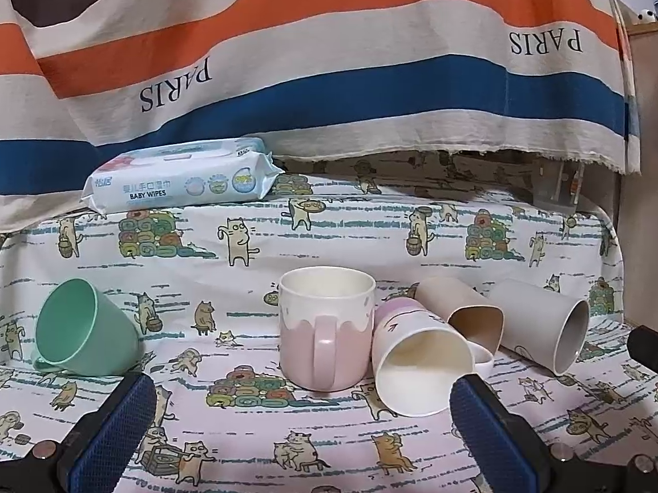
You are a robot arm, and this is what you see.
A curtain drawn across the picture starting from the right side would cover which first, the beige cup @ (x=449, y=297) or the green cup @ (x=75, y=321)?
the beige cup
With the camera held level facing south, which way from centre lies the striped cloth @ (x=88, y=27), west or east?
east
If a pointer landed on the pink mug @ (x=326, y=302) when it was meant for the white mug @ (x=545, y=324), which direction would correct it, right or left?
right
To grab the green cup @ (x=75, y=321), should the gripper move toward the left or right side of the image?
left
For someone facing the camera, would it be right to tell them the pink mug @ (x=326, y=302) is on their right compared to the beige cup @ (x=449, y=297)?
yes
